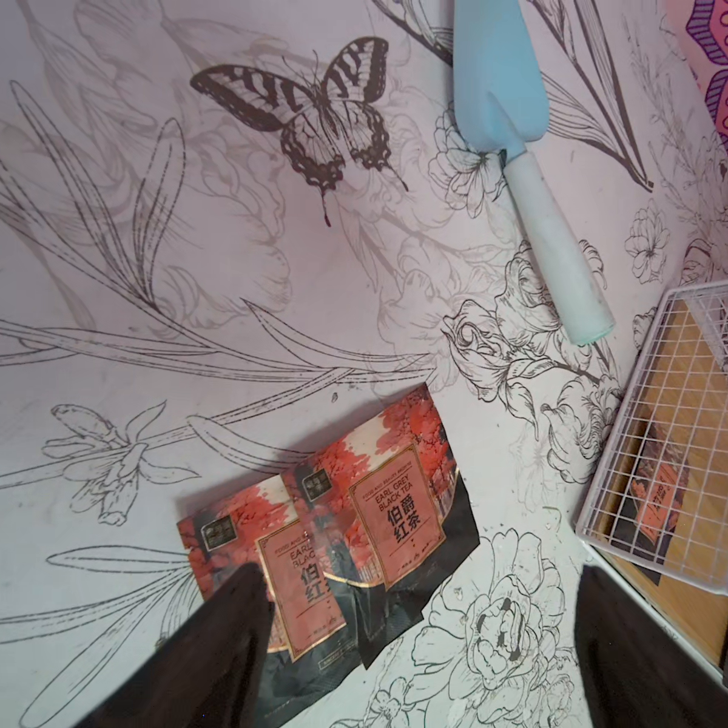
If a tool sits on the left side of the light blue trowel in the camera's view and pushes it sideways, will the light blue trowel move away from the gripper? Return JSON.
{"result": "yes"}
Would a sideways shift to the camera's left take the gripper toward or away from the light blue trowel? Return JSON.
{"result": "away from"}
